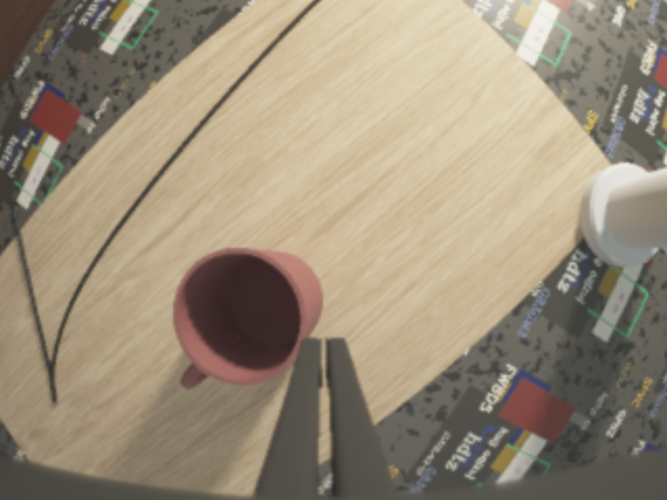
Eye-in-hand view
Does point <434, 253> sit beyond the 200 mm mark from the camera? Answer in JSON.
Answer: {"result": true}
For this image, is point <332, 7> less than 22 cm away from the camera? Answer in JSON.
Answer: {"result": false}
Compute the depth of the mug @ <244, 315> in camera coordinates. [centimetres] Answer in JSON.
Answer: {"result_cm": 34.4}
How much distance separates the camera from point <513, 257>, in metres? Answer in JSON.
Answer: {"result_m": 0.335}
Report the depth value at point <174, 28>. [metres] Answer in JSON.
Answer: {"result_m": 0.359}
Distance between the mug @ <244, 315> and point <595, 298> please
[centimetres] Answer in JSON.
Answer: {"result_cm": 30.3}
